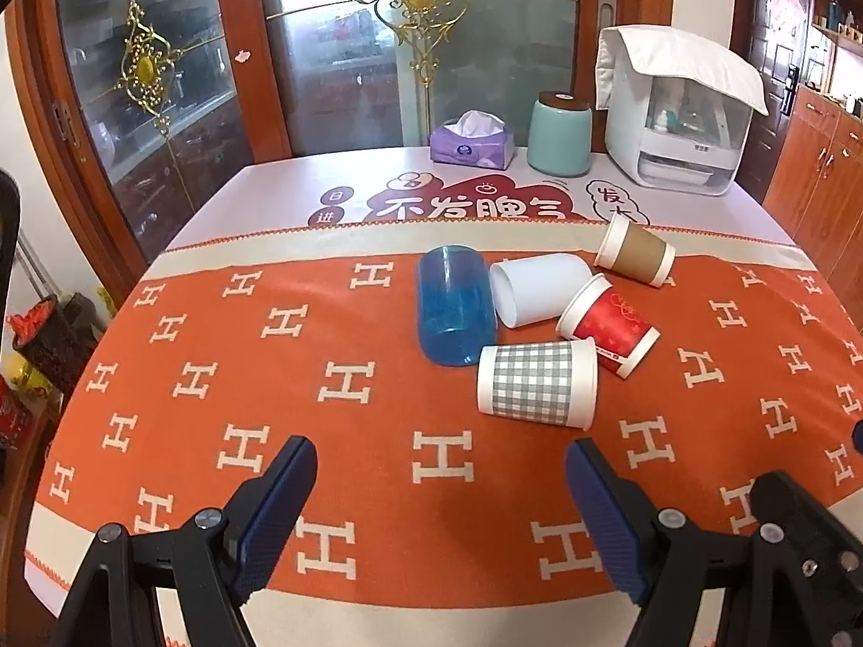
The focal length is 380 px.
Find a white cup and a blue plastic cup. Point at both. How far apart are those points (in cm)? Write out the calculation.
White cup: at (530, 290), depth ≈ 34.4 cm
Blue plastic cup: at (457, 324), depth ≈ 31.6 cm
Offset across the image ≈ 7.5 cm
Depth offset = 34.4 − 31.6 = 2.8 cm
Straight-line distance = √(offset across the image² + depth offset²) = √(7.5² + 2.8²) = 8.0 cm
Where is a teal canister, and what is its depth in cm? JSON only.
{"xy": [561, 119], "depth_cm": 53.4}
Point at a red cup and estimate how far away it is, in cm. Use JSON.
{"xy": [595, 312], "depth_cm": 31.2}
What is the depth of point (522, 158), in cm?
66.9
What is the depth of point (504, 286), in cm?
36.1
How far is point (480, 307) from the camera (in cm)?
33.1
